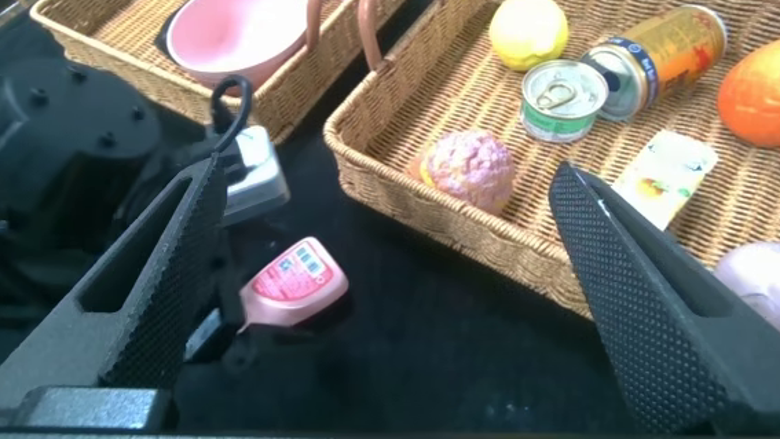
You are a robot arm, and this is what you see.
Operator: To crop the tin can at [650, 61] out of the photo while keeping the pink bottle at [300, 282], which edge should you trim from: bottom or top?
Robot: top
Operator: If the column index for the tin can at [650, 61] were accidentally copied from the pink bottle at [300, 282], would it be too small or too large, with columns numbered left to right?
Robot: too small
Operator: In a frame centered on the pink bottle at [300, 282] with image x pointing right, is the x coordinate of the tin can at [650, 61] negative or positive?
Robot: positive
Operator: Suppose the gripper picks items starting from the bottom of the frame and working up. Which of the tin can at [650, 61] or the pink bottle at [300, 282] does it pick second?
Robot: the tin can
